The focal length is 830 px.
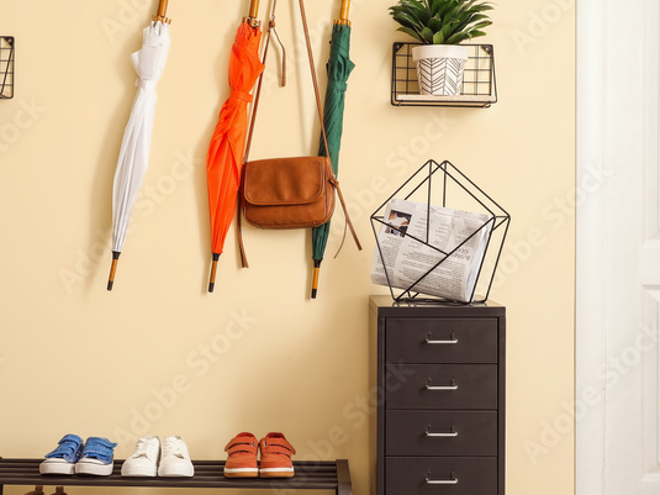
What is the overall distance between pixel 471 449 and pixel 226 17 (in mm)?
1371

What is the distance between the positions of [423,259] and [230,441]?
0.79m

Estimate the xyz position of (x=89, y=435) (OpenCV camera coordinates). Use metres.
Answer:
(-0.71, 0.55, 2.38)

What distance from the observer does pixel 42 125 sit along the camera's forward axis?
7.69ft

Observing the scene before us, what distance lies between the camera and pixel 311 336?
2430 mm

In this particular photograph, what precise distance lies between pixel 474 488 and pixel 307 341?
61 cm

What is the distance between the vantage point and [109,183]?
2370 mm

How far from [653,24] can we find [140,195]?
160 centimetres

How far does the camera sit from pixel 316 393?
95.9 inches

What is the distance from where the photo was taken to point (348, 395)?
2442 millimetres

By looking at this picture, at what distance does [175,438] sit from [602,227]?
1366mm

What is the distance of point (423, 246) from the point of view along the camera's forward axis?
213 centimetres

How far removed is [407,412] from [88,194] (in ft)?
3.59

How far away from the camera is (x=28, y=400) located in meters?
2.36

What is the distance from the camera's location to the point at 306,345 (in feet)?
7.97

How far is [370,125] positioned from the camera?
2.42m

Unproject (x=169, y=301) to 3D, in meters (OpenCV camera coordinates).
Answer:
(-0.47, 0.16, 2.40)

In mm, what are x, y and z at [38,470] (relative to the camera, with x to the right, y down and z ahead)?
(-786, 604, 2183)
